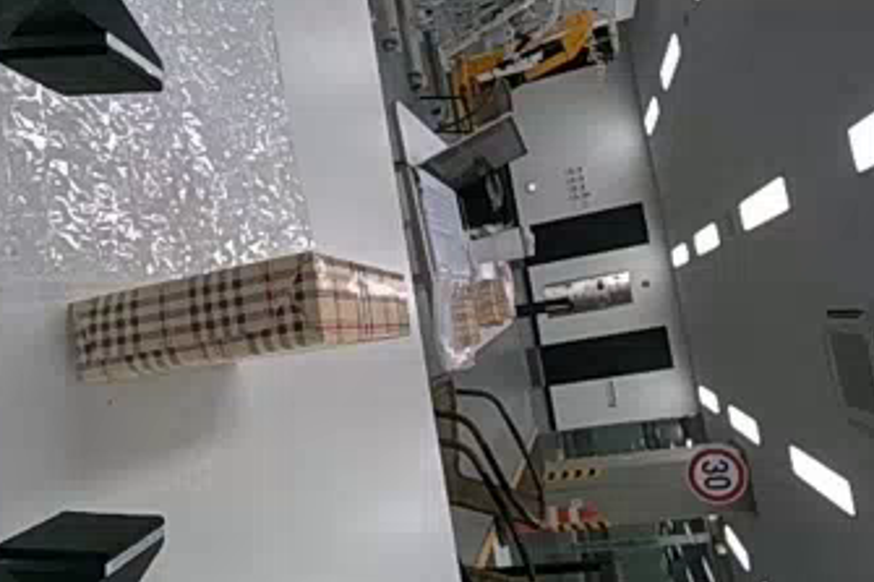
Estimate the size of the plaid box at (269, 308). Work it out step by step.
Physical size ~ 13.7 cm
Opposite edges: (75, 338), (405, 287)
Size in the image = sqrt((405 - 75)**2 + (338 - 287)**2) = 334 px
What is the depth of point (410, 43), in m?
4.38
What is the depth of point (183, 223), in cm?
27.4
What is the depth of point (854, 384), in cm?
380.2
